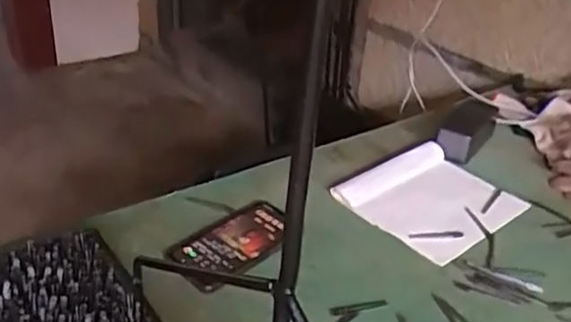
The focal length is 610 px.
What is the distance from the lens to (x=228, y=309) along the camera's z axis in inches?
24.76

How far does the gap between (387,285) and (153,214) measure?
29.5cm

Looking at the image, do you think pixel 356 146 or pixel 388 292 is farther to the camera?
pixel 356 146

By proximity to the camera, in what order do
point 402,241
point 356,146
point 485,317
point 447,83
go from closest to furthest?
1. point 485,317
2. point 402,241
3. point 356,146
4. point 447,83

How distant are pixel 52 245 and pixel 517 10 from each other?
962 millimetres

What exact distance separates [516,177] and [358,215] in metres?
0.26

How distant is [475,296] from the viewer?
0.68 meters

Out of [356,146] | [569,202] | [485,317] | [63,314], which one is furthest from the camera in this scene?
[356,146]

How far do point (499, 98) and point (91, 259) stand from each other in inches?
29.28

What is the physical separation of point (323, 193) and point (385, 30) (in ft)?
2.64

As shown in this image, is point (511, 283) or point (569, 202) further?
point (569, 202)

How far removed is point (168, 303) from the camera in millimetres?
640

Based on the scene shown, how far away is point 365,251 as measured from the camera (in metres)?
0.72

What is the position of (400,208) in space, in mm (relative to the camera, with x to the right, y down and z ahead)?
(146, 61, 797)

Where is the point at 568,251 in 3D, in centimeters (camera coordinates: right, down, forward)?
(33.5, 10.7, 75.8)

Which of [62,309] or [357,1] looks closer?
[62,309]

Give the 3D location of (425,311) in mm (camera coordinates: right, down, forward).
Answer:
(145, 156, 656)

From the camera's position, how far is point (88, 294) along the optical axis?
1.687 ft

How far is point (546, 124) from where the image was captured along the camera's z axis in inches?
38.66

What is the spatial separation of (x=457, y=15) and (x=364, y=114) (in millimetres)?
322

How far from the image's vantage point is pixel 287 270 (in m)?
0.33

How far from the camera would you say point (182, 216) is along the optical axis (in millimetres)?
766

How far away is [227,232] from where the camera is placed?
28.47 inches
